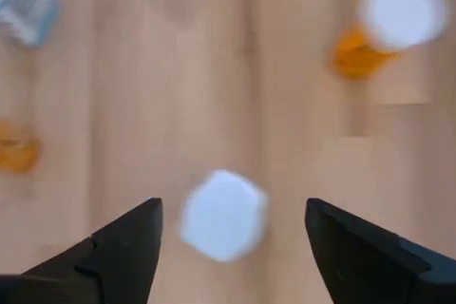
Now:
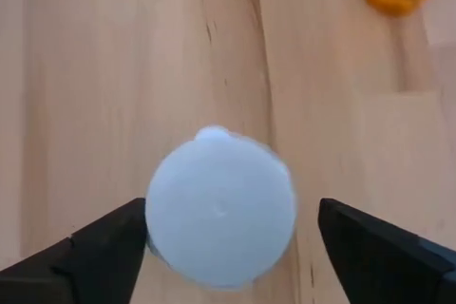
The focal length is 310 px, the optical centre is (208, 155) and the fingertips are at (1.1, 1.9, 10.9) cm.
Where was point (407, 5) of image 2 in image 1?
[363, 72]
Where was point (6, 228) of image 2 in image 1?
[77, 216]
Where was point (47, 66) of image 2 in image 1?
[108, 100]
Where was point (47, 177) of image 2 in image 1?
[106, 182]
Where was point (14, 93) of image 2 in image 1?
[84, 120]
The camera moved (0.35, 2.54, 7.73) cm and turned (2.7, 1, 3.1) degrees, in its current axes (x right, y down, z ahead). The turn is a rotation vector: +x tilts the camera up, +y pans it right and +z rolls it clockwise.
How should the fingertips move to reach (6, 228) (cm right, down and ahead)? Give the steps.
In image 1: (77, 216)
Lens distortion: small
Without the rotation = (77, 216) rotated by (-2.7, -1, -3.1) degrees = (73, 239)
Disparity in x = 73 - 6 = 67 px
Pixels from centre = 73 - 208 = -135 px
Depth = (focal length * move right - pixels from centre * move ahead) / disparity = (310 * 0.35 - (-135) * 7.73) / 67 = (108.5 - (-1043.55)) / 67 = 1152.05 / 67 = 17.2 cm
Right of the camera ~ -11.4 cm
Down from the camera ~ 4.1 cm
From the fingertips = (right, down, depth) - fingertips = (-11.4, 4.1, 17.2) - (1.1, 1.9, 10.9) = (-12.5, 2.2, 6.3) cm
Would closing now pinch that exact spot? no
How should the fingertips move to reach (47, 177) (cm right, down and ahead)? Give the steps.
In image 1: (106, 182)
Lens distortion: small
Without the rotation = (106, 182) rotated by (-2.7, -1, -3.1) degrees = (101, 203)
Disparity in x = 101 - 47 = 54 px
Pixels from centre = 101 - 208 = -107 px
Depth = (focal length * move right - pixels from centre * move ahead) / disparity = (310 * 0.35 - (-107) * 7.73) / 54 = (108.5 - (-827.11)) / 54 = 935.61 / 54 = 17.3 cm
Right of the camera = (x - centre x) * depth / focal length = (47 - 208) * 17.3 / 310 = -9.0 cm
Down from the camera = (y - centre y) * depth / focal length = (177 - 155) * 17.3 / 310 = 1.2 cm
From the fingertips = (right, down, depth) - fingertips = (-9.0, 1.2, 17.3) - (1.1, 1.9, 10.9) = (-10.1, -0.7, 6.4) cm
Would closing now pinch that exact spot? no
